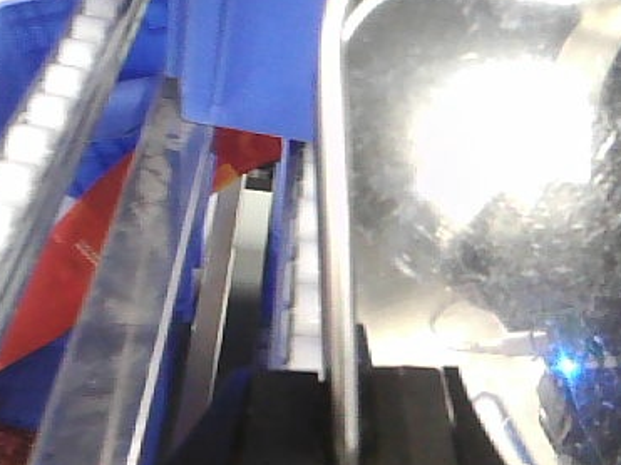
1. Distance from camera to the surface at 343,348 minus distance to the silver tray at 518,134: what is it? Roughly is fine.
-3 inches
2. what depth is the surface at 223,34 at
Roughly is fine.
17 inches
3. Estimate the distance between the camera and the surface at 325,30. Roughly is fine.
5 inches
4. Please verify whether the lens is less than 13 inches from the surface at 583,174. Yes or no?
yes
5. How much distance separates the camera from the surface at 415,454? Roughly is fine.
4 inches
